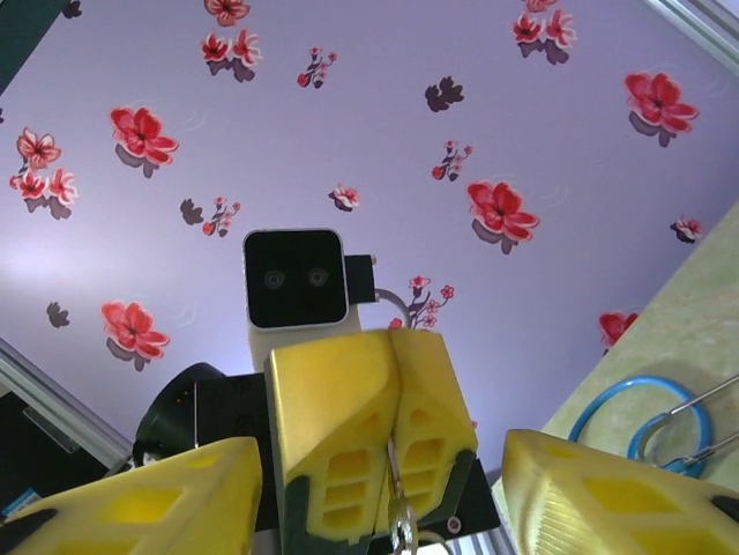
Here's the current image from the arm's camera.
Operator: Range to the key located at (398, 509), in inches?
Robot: 4 in.
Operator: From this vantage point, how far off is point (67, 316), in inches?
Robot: 28 in.
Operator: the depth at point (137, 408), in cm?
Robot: 70 cm.
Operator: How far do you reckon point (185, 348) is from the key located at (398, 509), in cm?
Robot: 66 cm.
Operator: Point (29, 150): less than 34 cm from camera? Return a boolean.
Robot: False
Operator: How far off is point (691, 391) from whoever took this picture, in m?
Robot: 0.42 m.
